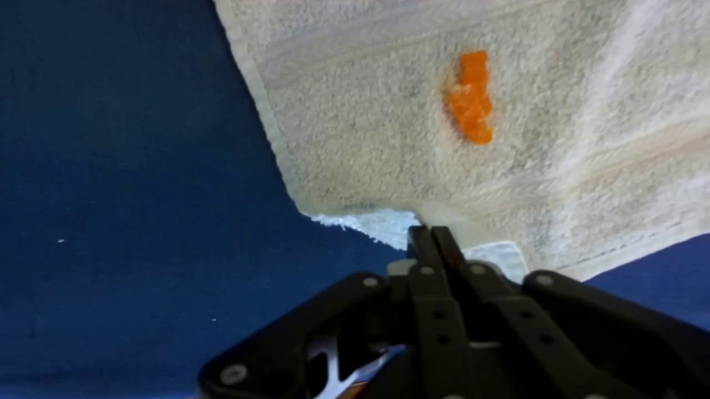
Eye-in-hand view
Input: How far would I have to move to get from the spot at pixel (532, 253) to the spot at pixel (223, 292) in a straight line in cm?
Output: roughly 17.4 centimetres
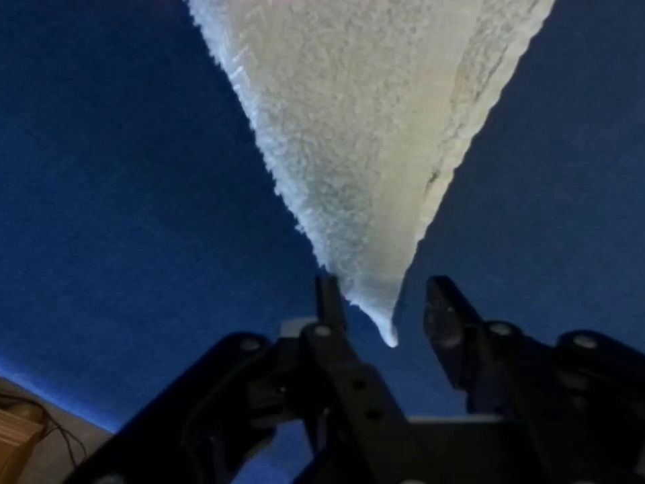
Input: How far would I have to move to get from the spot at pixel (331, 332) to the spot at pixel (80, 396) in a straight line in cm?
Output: roughly 11.6 centimetres
